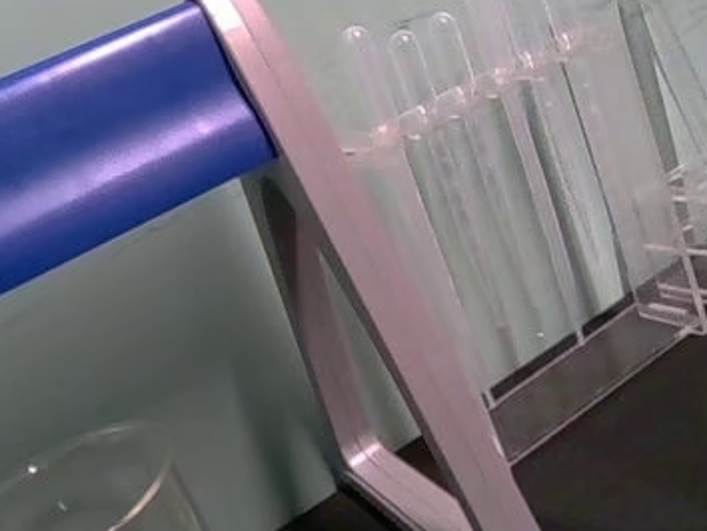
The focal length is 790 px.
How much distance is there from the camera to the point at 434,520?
398 mm

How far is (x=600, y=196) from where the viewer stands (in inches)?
21.56

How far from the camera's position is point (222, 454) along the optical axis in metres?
0.468

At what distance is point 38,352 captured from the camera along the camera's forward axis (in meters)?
0.408

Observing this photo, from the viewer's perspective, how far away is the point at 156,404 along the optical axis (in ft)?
1.458

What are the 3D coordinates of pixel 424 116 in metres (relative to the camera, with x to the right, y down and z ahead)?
(0.043, -0.092, 0.482)

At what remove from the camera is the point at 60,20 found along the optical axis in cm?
39.5

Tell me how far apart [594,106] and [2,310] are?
392 mm

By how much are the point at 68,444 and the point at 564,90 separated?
0.374 metres

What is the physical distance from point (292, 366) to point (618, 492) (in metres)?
0.188

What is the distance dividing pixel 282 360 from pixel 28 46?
0.748 feet

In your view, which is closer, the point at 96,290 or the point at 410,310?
the point at 410,310

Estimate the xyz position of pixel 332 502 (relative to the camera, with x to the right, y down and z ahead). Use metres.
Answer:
(-0.013, 0.139, 0.476)

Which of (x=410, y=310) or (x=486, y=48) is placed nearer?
(x=410, y=310)

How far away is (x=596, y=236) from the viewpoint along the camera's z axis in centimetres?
54.8

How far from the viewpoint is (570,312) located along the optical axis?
540mm

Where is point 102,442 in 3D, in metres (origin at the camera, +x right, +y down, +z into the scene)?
(-0.115, 0.081, 0.360)

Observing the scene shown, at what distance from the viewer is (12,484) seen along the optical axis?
0.360m

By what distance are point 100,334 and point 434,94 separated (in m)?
0.246

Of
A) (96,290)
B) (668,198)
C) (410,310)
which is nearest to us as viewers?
(410,310)

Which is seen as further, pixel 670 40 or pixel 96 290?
pixel 670 40

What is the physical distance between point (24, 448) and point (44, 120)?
0.752 feet

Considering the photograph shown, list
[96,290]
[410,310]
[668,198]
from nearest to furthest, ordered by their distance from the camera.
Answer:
1. [410,310]
2. [96,290]
3. [668,198]
